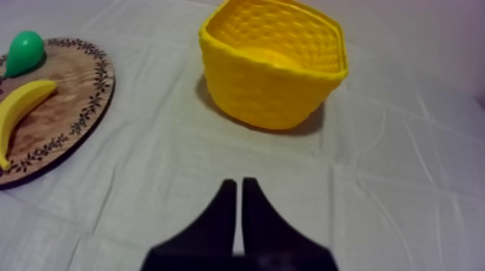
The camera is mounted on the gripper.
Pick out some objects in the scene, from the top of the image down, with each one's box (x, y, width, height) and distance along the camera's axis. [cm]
- yellow basket: [199, 0, 149, 130], 27.7 cm
- round wooden board: [0, 38, 115, 151], 35.7 cm
- yellow toy banana: [0, 80, 56, 90], 27.9 cm

